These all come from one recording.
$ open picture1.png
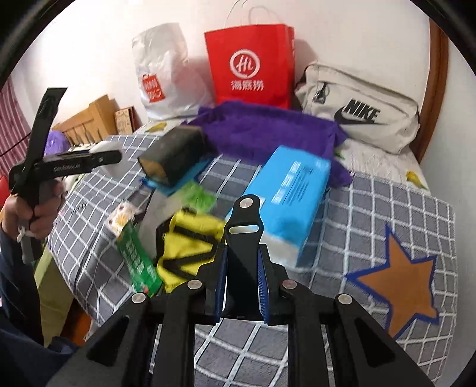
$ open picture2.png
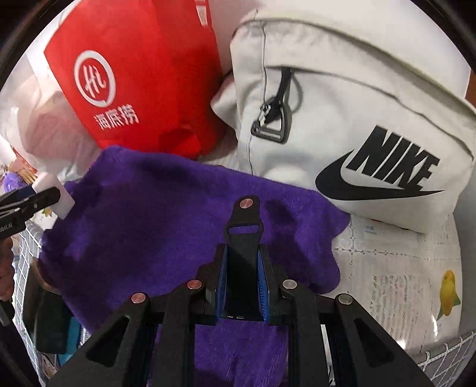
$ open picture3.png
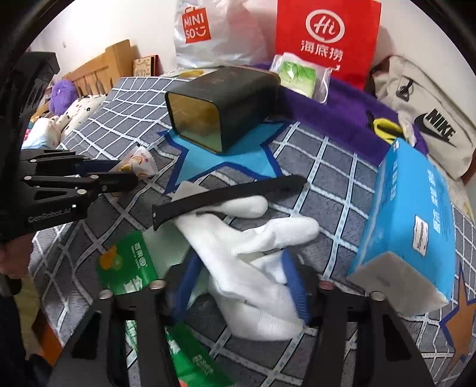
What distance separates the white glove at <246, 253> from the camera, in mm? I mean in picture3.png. Depth: 107 millimetres.
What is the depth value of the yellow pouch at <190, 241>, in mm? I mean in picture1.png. It's 204 millimetres away.
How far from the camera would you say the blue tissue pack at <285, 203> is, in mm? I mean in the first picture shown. The camera is 198 millimetres from the blue tissue pack at <285, 203>.
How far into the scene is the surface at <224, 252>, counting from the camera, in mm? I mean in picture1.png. The depth is 107 millimetres.
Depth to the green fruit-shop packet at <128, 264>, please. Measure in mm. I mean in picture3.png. About 105 millimetres from the camera.
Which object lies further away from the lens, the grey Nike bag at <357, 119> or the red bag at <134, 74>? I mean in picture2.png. I'd go with the red bag.
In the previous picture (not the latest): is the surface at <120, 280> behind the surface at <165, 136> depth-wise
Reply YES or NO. NO.
